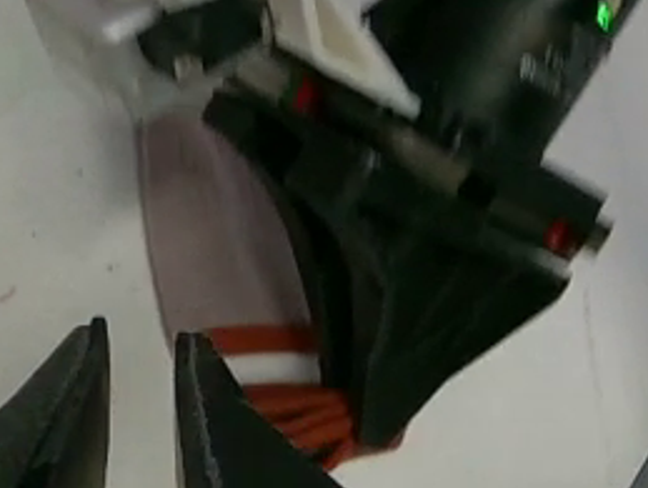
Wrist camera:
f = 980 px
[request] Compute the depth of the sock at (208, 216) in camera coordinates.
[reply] 33.2 cm
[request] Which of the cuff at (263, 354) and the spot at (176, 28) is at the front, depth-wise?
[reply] the spot at (176, 28)
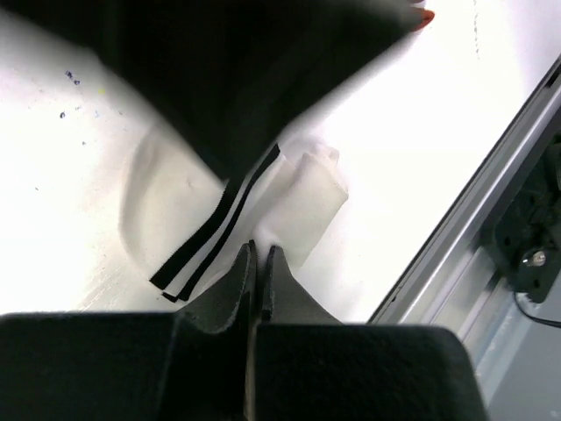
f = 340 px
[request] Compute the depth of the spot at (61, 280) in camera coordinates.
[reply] 13.2 cm
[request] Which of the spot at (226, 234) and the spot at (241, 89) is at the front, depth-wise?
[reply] the spot at (241, 89)
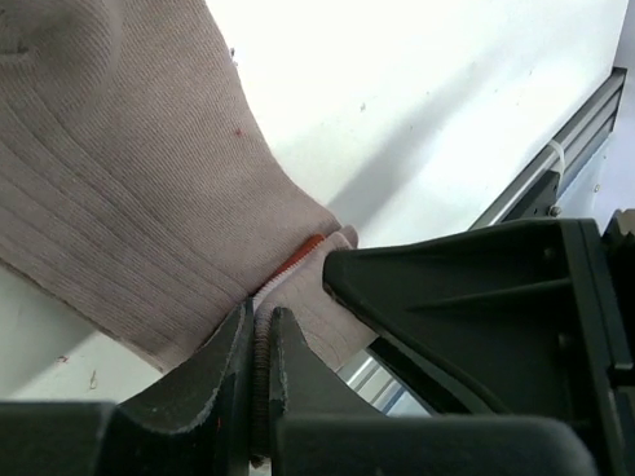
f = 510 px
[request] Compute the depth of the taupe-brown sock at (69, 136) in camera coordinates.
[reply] 11.8 cm
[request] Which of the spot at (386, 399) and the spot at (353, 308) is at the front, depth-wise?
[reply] the spot at (353, 308)
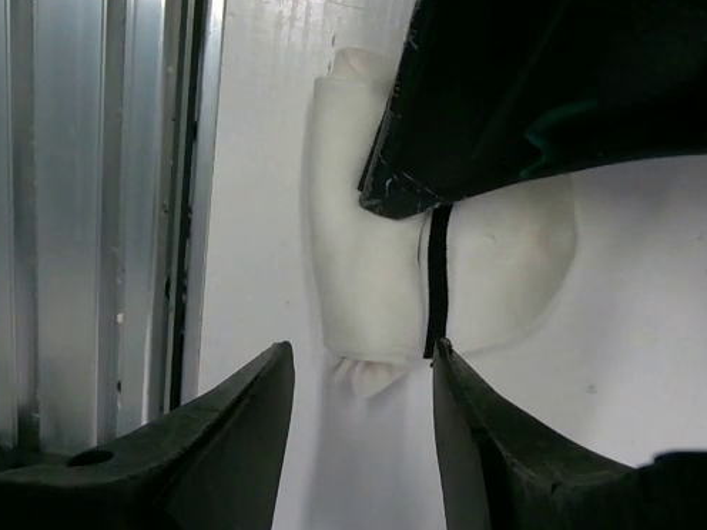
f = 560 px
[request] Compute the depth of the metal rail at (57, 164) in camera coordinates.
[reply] 18.5 cm
